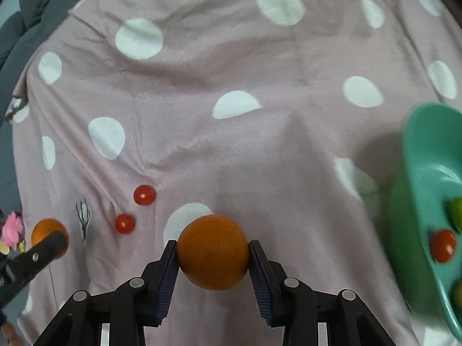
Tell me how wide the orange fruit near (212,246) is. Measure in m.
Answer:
Around 0.041 metres, I'd say.
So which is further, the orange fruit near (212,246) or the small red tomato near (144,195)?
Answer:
I'd go with the small red tomato.
